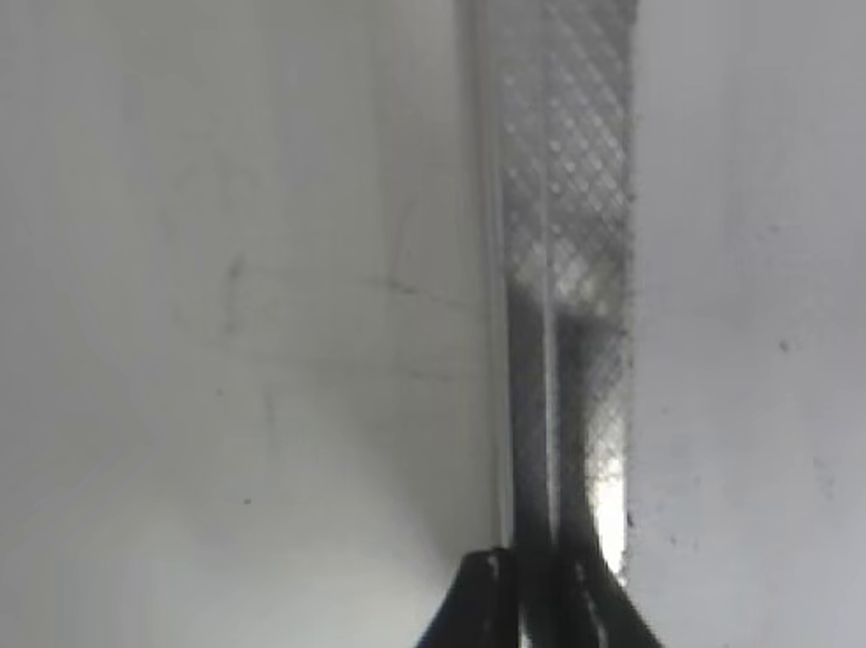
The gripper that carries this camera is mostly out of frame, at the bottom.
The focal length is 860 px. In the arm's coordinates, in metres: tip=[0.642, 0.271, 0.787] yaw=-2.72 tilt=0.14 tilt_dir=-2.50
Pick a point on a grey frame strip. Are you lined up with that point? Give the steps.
Grey frame strip: at (566, 262)
Where the gripper would land: (512, 599)
Gap right in the picture ≈ 0.006 m
Gap up in the picture ≈ 0.051 m
Picture right, in the arm's axes = (cos(yaw), sin(yaw)) = (cos(-2.72), sin(-2.72)) = (-0.912, -0.409)
Picture up, in the arm's axes = (-sin(yaw), cos(yaw)) = (0.409, -0.912)
Move = gap right × picture right + gap up × picture up = 0.006 × (-0.912, -0.409) + 0.051 × (0.409, -0.912) = (0.015, -0.049) m
Goal = tip + move = (0.642, 0.271) + (0.015, -0.049) = (0.657, 0.222) m
Length of the move = √(0.015² + (-0.049)²) = 0.051 m
Lined up (within 0.02 m)? 0.051 ≥ 0.02, so no
